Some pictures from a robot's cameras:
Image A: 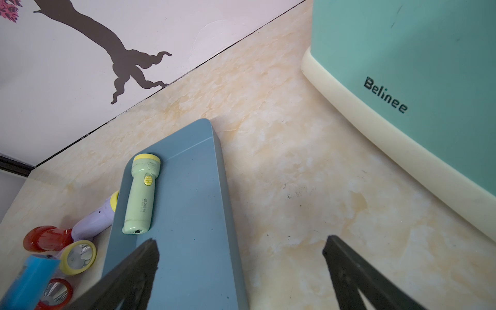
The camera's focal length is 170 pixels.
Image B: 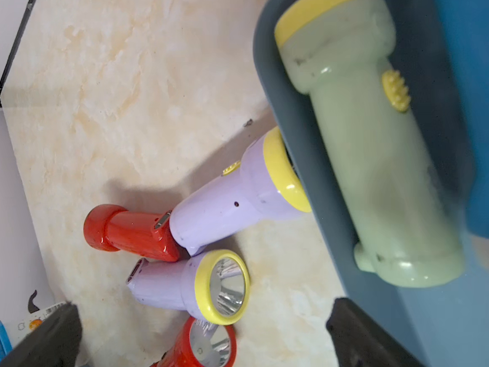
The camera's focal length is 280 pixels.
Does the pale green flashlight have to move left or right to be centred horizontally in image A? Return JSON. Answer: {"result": "right"}
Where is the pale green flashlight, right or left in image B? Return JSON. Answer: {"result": "right"}
